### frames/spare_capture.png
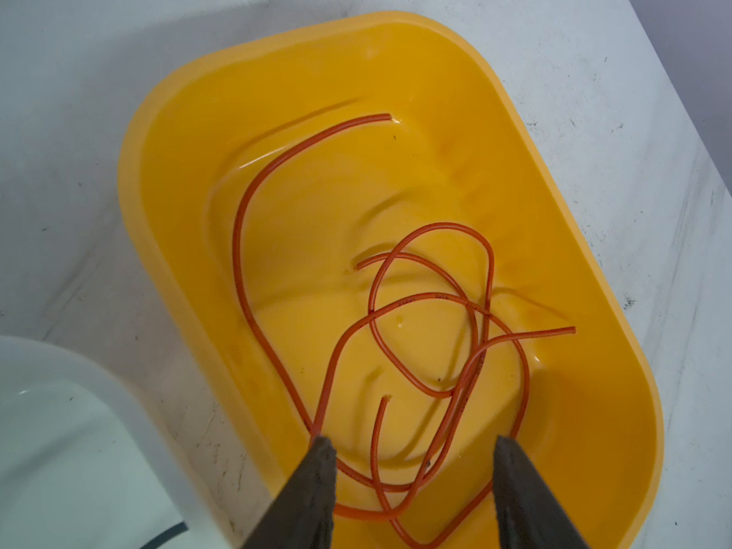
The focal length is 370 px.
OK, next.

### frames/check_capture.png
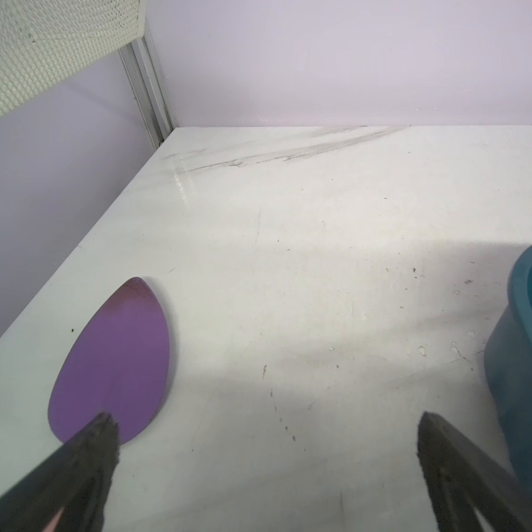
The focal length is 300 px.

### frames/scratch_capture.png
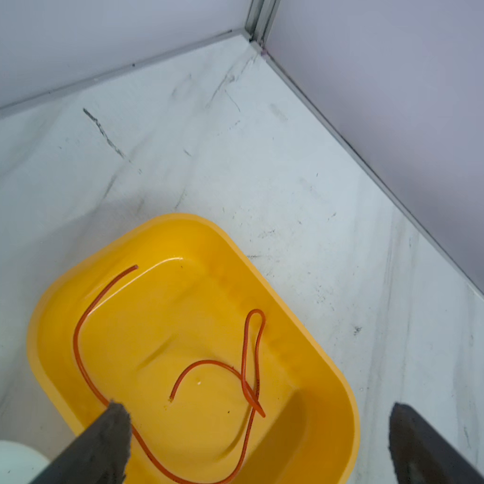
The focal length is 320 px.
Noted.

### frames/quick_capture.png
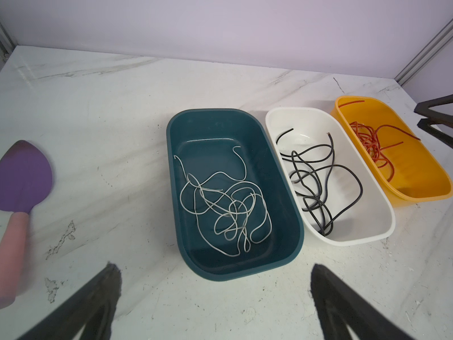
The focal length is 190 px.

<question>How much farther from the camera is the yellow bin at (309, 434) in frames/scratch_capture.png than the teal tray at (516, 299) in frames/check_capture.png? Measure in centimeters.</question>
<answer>17.5</answer>
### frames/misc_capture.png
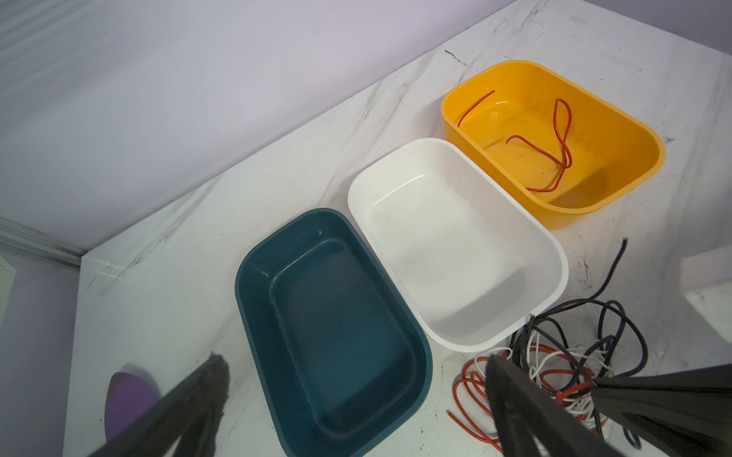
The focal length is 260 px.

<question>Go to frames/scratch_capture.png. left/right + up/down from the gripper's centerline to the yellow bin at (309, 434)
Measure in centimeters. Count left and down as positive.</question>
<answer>[-4.4, 19.5]</answer>
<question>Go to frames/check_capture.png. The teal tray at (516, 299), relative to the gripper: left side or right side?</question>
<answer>right</answer>
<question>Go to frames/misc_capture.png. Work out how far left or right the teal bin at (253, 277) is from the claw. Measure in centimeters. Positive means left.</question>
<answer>13.8</answer>
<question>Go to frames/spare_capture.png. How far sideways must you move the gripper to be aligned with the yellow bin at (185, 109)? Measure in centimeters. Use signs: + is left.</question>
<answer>8.0</answer>
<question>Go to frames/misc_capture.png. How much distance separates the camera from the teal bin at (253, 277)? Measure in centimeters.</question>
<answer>34.5</answer>
